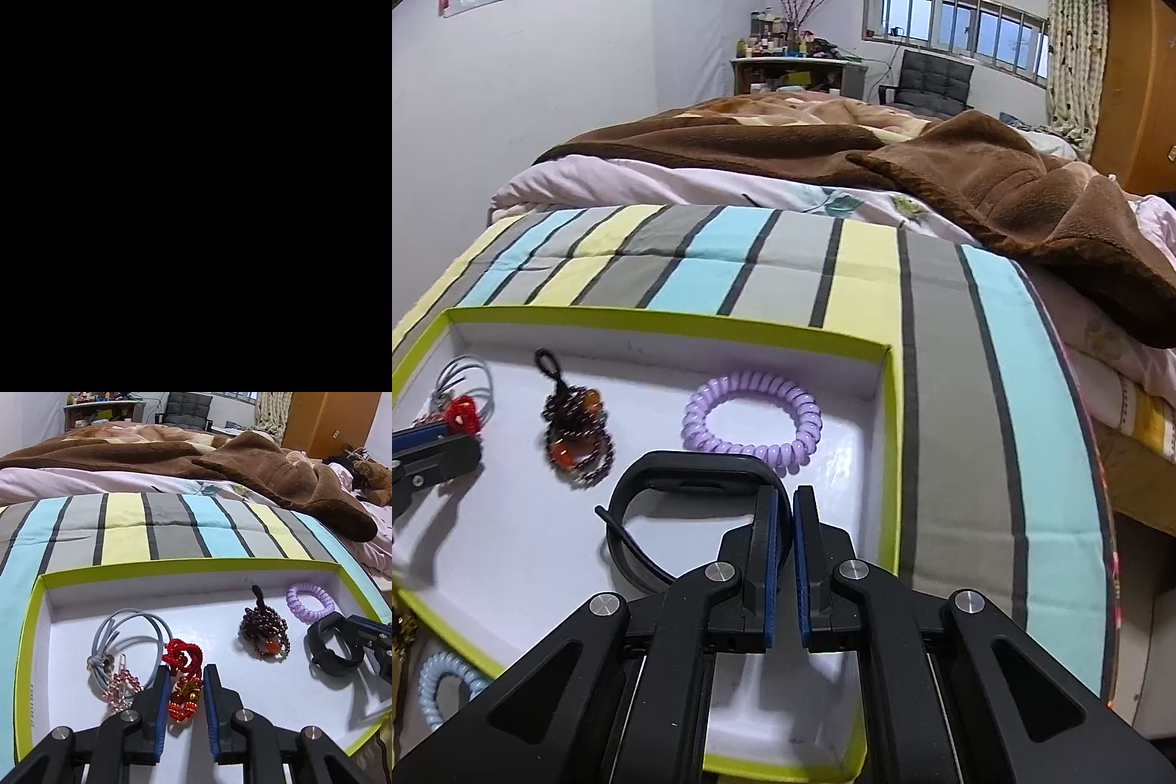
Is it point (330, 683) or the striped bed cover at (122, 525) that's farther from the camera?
The striped bed cover at (122, 525)
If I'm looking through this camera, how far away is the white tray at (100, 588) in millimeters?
144mm
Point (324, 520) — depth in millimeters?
485mm
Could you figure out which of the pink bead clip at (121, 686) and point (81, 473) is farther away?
Point (81, 473)
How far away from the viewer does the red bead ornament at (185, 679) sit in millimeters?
111mm
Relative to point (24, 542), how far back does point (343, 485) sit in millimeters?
665mm
